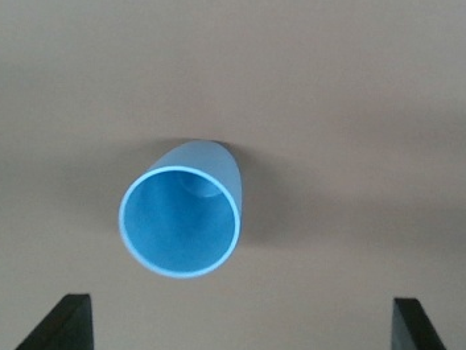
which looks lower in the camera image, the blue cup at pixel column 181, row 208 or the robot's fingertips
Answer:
The robot's fingertips.
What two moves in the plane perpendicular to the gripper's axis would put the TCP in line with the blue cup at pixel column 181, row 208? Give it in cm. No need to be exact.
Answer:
Left: 7 centimetres and down: 4 centimetres.
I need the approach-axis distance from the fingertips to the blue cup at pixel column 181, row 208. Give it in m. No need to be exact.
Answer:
0.25 metres.
